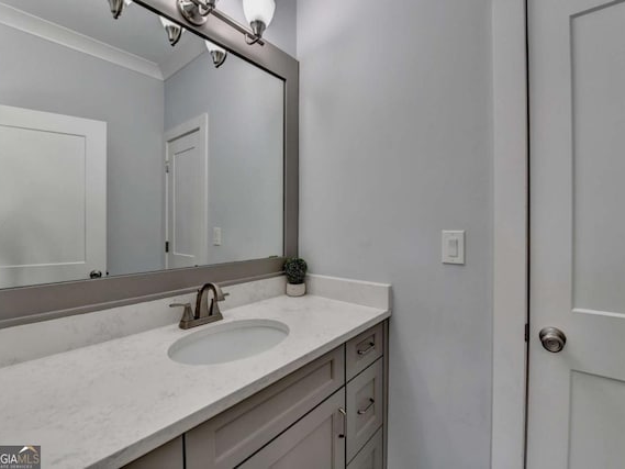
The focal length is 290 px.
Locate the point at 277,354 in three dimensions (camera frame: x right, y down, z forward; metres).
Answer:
(-0.09, 0.32, 0.78)

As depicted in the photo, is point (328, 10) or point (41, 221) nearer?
point (41, 221)

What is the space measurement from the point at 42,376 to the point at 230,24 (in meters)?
1.34

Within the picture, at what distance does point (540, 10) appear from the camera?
829 mm

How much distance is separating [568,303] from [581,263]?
0.12 m

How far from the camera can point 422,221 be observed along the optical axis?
3.55 ft

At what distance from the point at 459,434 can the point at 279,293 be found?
2.97ft

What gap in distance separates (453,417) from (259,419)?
74cm

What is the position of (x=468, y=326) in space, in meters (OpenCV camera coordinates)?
(0.55, 0.32, 0.98)

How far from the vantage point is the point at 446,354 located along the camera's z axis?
3.40 ft

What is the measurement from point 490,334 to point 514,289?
0.59ft

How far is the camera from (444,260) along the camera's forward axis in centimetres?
103

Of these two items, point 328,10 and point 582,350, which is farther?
point 328,10

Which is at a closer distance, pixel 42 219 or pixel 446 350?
pixel 42 219

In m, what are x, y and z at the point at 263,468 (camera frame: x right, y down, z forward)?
(-0.12, 0.56, 0.69)

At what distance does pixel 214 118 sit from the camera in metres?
1.26

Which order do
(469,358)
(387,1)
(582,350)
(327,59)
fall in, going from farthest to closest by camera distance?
(327,59) > (387,1) > (469,358) > (582,350)

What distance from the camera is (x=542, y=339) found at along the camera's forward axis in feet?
2.70

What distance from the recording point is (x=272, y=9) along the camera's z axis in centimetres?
122

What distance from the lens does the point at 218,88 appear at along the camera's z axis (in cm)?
126

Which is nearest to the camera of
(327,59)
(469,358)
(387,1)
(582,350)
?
(582,350)

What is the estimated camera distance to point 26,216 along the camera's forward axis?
821 millimetres

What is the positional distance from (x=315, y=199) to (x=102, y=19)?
981 millimetres
